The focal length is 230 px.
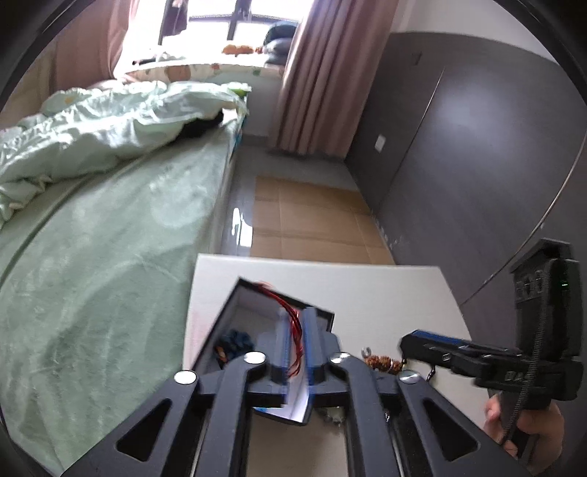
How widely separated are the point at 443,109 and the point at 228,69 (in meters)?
1.291

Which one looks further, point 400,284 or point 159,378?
point 400,284

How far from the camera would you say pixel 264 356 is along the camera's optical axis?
8.0cm

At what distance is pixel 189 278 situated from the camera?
276 mm

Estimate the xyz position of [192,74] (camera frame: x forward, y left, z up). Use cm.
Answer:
(102.9, 68.5, 120.9)

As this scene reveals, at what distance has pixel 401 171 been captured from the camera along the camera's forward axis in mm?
997

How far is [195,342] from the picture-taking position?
0.702 feet

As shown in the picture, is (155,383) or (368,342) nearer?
(155,383)

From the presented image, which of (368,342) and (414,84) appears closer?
(368,342)

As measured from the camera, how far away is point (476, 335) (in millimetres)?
530

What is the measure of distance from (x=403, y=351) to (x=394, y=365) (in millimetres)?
121

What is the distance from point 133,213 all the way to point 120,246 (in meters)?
0.078

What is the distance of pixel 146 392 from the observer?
0.525 ft

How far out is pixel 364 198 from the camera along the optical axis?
4.489ft

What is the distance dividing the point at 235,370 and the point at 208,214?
0.364 m

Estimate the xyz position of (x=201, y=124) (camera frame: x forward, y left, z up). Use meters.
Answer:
(0.537, 0.270, 0.379)

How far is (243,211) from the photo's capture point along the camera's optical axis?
3.405ft
